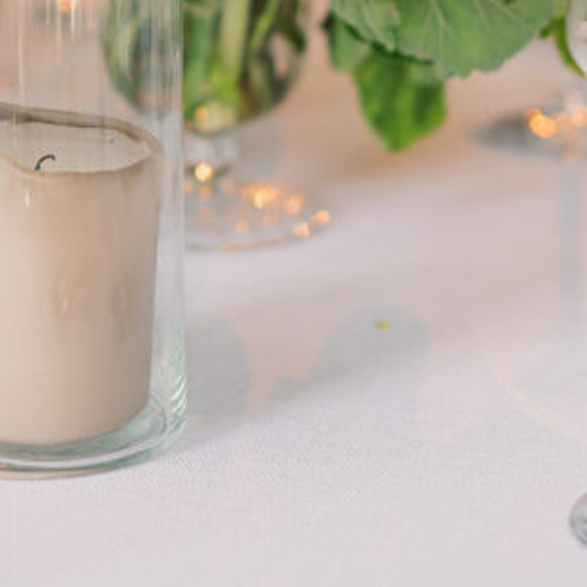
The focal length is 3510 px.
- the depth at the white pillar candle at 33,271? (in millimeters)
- Around 946 mm.
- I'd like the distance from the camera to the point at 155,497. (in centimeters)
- Estimated at 93.7 cm.
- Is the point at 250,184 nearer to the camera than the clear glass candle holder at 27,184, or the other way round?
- I'd say the clear glass candle holder at 27,184.
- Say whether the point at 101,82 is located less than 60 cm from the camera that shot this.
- No.
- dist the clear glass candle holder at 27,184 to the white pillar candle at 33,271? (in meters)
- roughly 0.024 m
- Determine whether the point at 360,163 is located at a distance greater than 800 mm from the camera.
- Yes.
